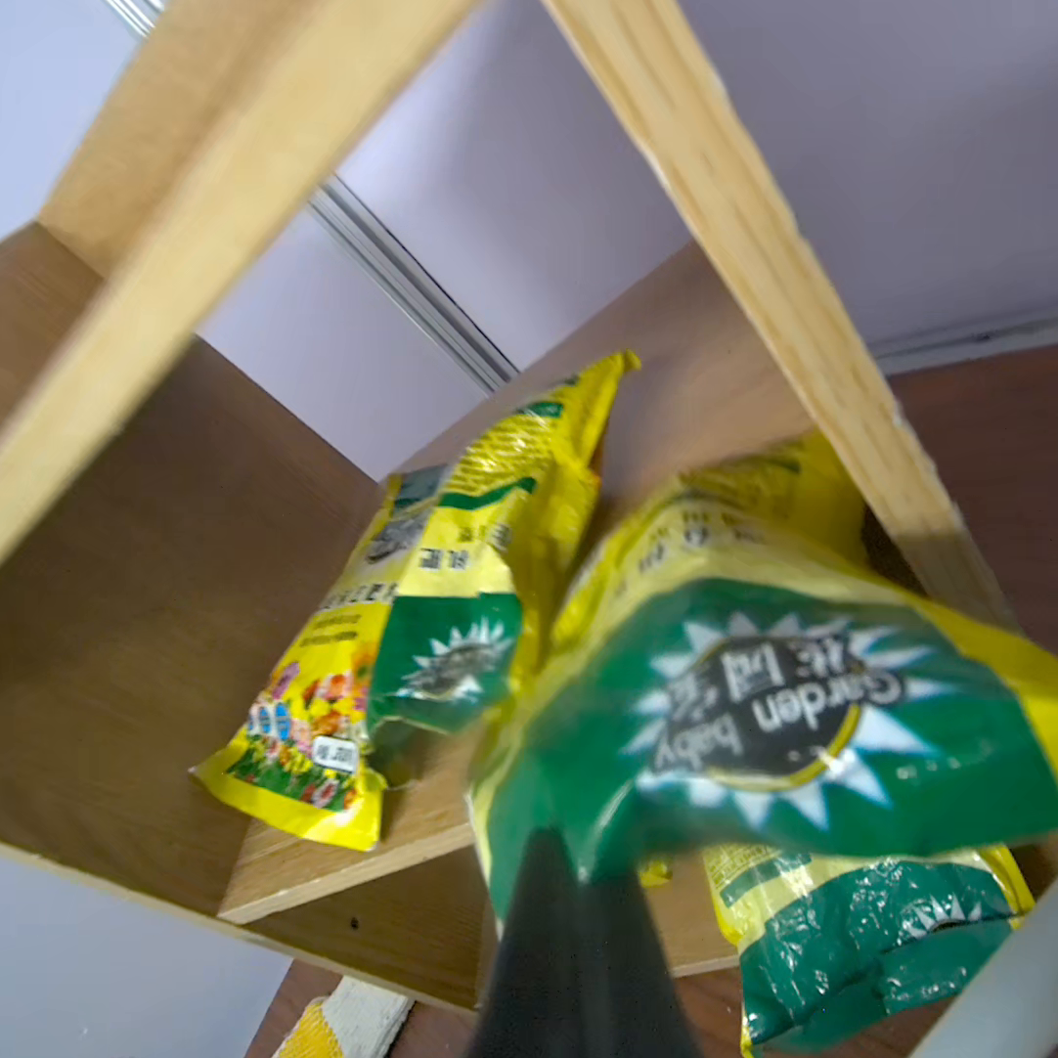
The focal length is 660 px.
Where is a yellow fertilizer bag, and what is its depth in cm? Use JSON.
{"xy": [415, 645], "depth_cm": 19.0}
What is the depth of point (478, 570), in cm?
18.5
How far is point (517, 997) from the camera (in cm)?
5.9
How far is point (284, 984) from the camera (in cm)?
52.1
